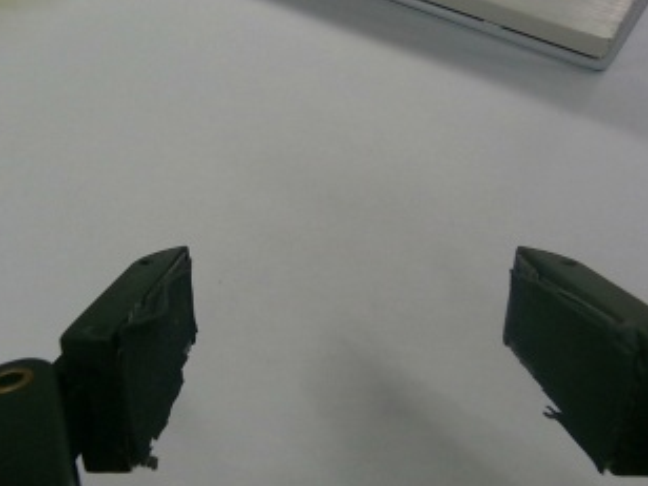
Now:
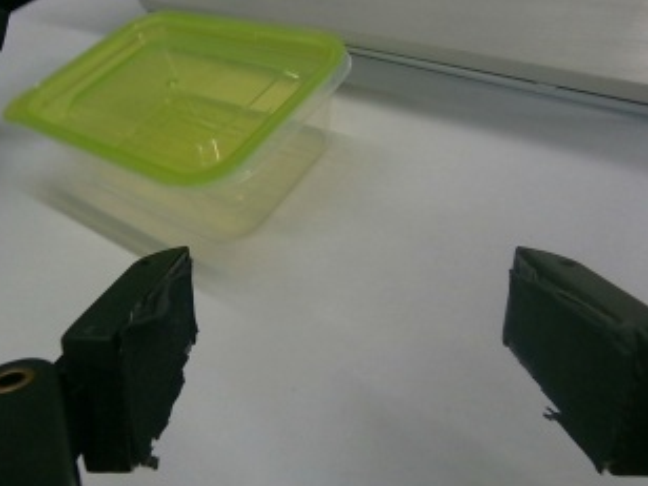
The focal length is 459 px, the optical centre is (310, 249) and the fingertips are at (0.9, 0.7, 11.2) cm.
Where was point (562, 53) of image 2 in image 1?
out of view
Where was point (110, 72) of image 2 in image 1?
out of view
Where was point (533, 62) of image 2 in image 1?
[484, 0]
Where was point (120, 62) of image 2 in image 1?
out of view
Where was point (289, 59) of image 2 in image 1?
out of view
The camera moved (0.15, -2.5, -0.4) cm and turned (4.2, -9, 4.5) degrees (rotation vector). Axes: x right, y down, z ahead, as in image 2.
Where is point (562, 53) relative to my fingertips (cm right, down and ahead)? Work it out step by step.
Same point in image 1: out of view, so can't triangulate
Depth ≈ 23.2 cm
Right of the camera ≈ 12.9 cm
Down from the camera ≈ -10.0 cm
From the fingertips = (right, down, depth) - fingertips = (12.9, -10.0, 23.2) - (0.9, 0.7, 11.2) = (12.0, -10.7, 12.0) cm
Between the fingers? no
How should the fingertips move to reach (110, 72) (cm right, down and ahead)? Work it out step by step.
Same point in image 1: out of view, so can't triangulate
Depth ≈ 25.6 cm
Right of the camera ≈ -11.3 cm
Down from the camera ≈ -10.0 cm
From the fingertips = (right, down, depth) - fingertips = (-11.3, -10.0, 25.6) - (0.9, 0.7, 11.2) = (-12.2, -10.7, 14.4) cm
Between the fingers? no
